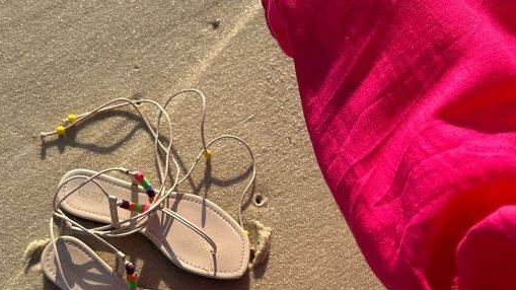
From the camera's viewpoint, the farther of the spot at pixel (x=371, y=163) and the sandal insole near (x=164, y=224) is the sandal insole near (x=164, y=224).
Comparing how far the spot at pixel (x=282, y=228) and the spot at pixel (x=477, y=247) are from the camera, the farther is the spot at pixel (x=282, y=228).
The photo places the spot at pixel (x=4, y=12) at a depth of 119.2 cm.
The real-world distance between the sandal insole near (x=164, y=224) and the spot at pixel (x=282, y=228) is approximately 14.5 cm.
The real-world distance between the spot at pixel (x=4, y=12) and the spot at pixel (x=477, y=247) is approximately 74.5 cm.
